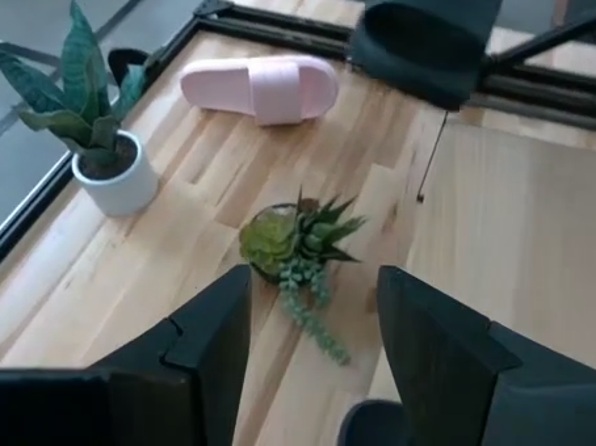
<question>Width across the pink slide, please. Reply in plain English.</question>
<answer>Just about 3.9 inches.</answer>
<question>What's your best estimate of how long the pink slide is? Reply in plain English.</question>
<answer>9.8 inches, roughly.</answer>
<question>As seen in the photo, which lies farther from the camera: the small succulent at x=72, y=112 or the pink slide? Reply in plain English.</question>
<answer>I'd go with the pink slide.</answer>
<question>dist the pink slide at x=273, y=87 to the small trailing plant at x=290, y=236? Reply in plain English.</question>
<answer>approx 9.7 inches</answer>
